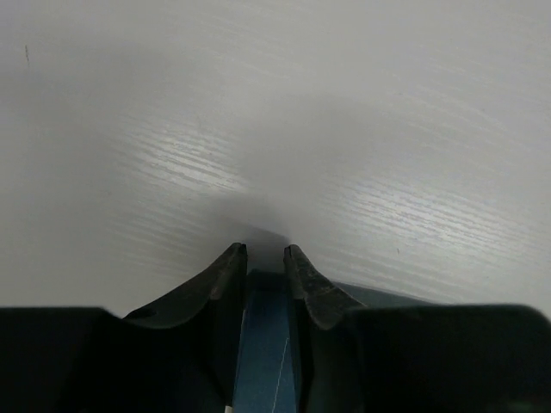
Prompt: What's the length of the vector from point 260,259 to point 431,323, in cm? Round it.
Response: Around 12 cm.

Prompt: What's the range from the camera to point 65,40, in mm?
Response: Approximately 142 mm.

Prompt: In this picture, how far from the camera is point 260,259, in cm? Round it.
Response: It's 15 cm away.

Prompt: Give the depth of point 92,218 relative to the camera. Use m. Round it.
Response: Approximately 0.15 m.

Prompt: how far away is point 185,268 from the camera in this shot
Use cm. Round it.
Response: That's 15 cm.

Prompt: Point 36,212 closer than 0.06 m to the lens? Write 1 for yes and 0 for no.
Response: 0

